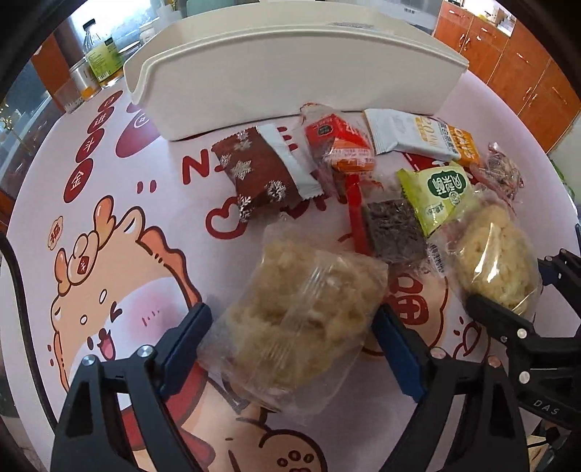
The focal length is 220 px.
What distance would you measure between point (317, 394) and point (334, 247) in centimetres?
8.2

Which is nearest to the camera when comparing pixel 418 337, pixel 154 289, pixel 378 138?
pixel 418 337

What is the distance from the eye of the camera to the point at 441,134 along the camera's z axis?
14.7 cm

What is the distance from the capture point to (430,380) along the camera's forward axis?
5.6cm

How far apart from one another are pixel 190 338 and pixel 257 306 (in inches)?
1.36

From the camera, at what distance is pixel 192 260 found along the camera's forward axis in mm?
129

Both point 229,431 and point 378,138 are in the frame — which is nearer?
point 229,431

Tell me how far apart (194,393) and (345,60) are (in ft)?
0.794

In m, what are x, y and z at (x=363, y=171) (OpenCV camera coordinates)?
(0.047, -0.047, 0.129)

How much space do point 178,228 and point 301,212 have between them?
82 millimetres

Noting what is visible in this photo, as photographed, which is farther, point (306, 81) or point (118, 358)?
point (306, 81)

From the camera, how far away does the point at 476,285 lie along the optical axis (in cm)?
10.1

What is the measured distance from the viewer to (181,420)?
9.2 centimetres

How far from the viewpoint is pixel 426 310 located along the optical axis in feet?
0.378

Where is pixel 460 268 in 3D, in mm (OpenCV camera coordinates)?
(108, 14, 110)

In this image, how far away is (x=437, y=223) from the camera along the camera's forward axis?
0.396 ft

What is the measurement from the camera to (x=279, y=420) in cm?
9.5

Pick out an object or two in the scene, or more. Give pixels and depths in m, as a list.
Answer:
- white bin (291, 69): 0.124 m
- tan puffed-snack bag (301, 320): 0.089 m
